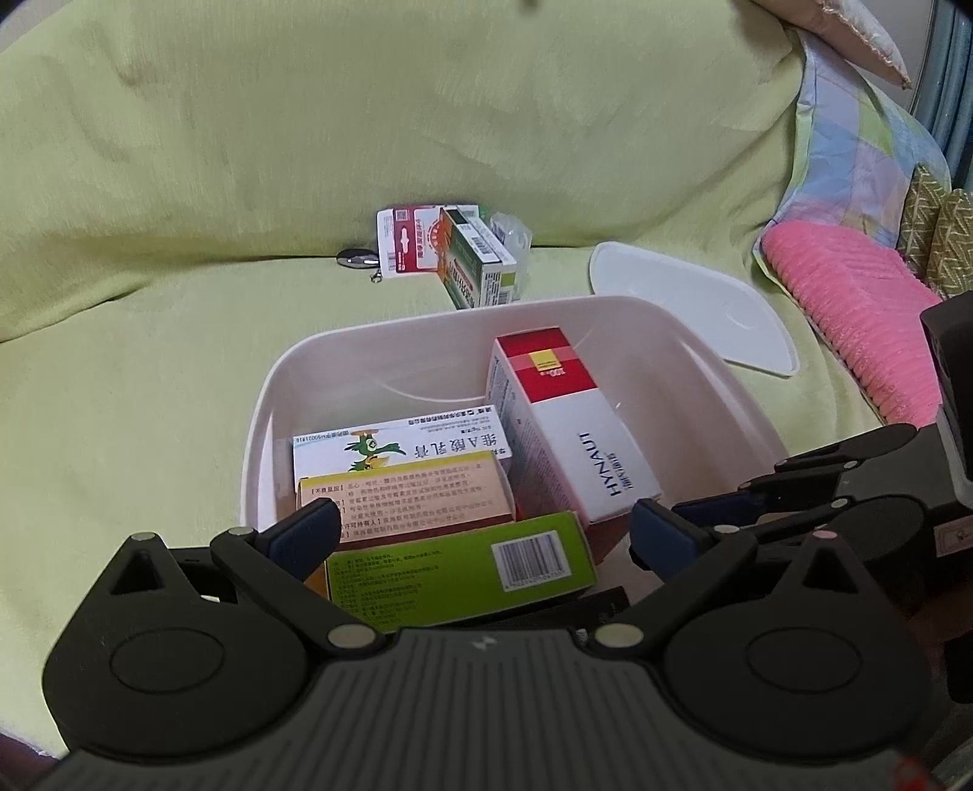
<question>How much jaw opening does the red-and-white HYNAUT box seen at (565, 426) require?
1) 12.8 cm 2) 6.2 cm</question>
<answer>2)</answer>
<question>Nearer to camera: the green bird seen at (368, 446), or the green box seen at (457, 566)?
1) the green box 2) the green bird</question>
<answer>1)</answer>
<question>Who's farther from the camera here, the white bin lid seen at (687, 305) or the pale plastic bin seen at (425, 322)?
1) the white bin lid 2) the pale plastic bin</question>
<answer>1)</answer>
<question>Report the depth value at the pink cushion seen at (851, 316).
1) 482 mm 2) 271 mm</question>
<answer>1)</answer>
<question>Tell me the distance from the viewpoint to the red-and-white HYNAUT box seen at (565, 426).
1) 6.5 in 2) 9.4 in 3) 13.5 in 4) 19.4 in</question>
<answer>2)</answer>
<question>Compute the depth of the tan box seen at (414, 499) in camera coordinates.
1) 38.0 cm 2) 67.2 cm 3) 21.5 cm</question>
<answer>3)</answer>
